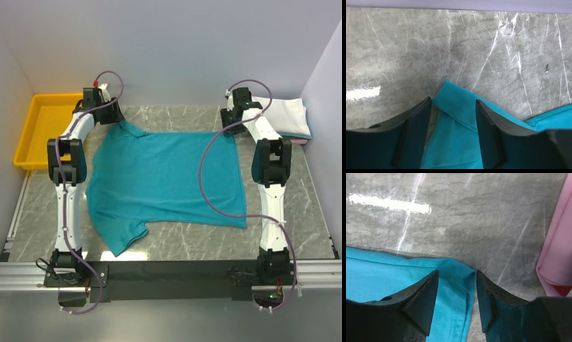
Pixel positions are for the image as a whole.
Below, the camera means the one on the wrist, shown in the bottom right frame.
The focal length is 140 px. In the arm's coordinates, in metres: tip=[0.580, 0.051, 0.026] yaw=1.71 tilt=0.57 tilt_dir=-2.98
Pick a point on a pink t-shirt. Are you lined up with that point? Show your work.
Pink t-shirt: pixel (558, 243)
Spot straight below the gripper: (457, 272)
Offset right in the image ≈ 0.092 m
Offset up in the image ≈ 0.037 m
Image right, in the arm's axes = (cos(yaw), sin(yaw)) = (cos(1.71), sin(1.71)) = (-0.139, 0.990)
Image up, in the arm's axes = (-sin(yaw), cos(yaw)) = (-0.990, -0.139)
Move = offset right × image right + offset up × image up = 0.092 × (-0.139, 0.990) + 0.037 × (-0.990, -0.139) = (-0.049, 0.086) m
Target = tip + move = (0.580, 0.051) + (-0.049, 0.086) = (0.531, 0.137) m
Length of the move = √((-0.049)² + 0.086²) = 0.099 m
Lined up (within 0.02 m)? 0.099 ≥ 0.02, so no
